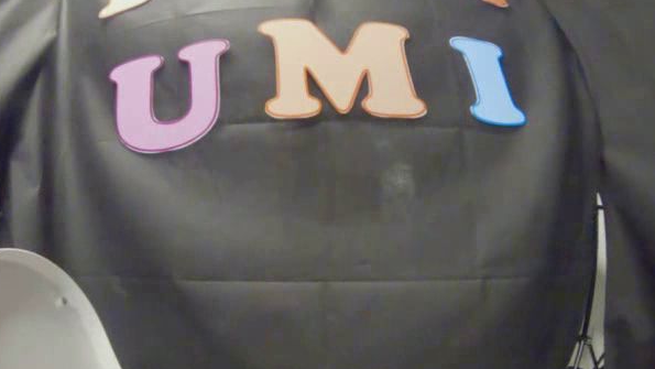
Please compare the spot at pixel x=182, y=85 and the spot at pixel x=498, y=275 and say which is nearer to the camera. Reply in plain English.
the spot at pixel x=498, y=275
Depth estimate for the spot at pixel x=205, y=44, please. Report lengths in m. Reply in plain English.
Approximately 0.849 meters.
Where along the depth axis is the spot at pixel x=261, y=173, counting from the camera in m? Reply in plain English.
The spot at pixel x=261, y=173 sits about 0.768 meters away.
